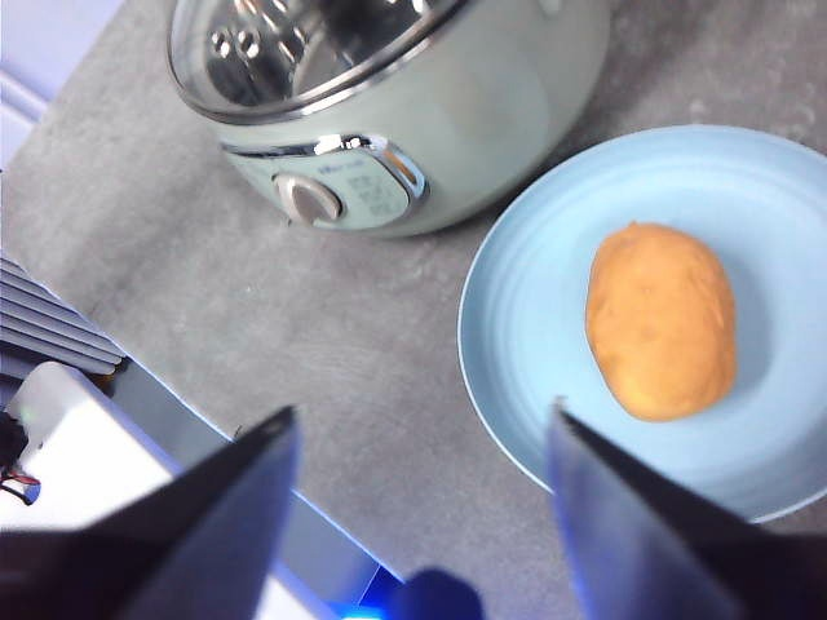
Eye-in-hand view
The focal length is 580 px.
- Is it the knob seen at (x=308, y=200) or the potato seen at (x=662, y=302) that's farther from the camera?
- the knob
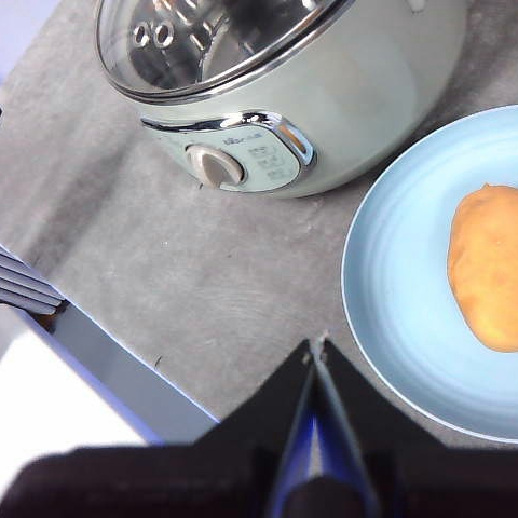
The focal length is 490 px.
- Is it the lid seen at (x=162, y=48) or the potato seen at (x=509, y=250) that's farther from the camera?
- the lid
